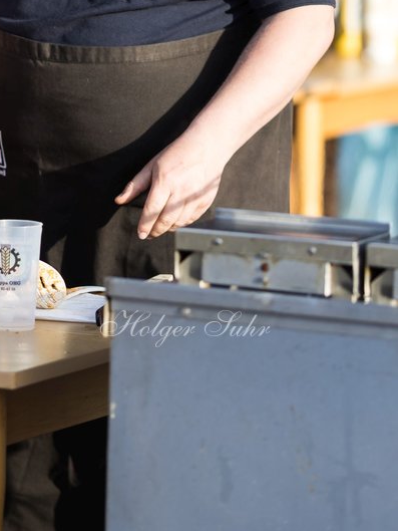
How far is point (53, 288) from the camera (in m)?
5.89
